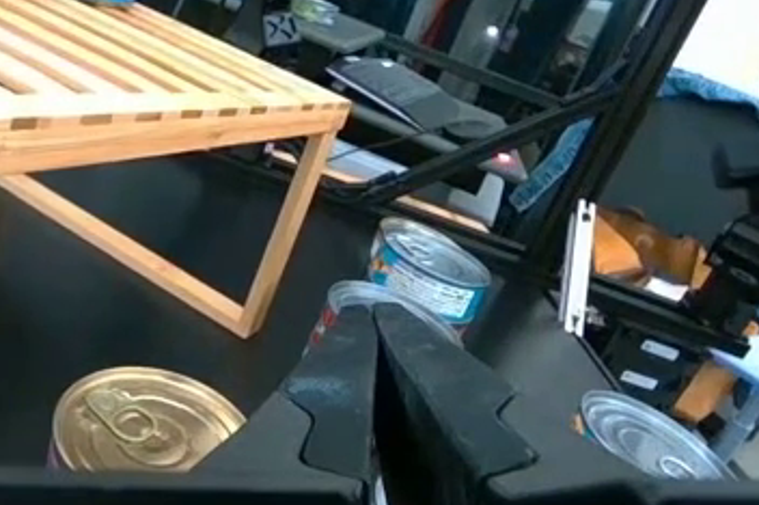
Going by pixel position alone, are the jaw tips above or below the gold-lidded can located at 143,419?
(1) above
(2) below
(1) above
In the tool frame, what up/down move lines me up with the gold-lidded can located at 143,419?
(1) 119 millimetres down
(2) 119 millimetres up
(1) 119 millimetres down
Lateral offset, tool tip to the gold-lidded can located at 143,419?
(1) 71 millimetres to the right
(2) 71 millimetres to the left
(2) 71 millimetres to the left
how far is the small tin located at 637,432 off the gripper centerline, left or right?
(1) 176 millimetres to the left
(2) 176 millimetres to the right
(2) 176 millimetres to the right
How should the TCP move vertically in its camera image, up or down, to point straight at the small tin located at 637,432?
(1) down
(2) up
(1) down
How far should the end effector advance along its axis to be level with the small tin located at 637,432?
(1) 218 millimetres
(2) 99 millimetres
(1) 218 millimetres
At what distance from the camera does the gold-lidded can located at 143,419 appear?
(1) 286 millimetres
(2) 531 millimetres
(1) 286 millimetres
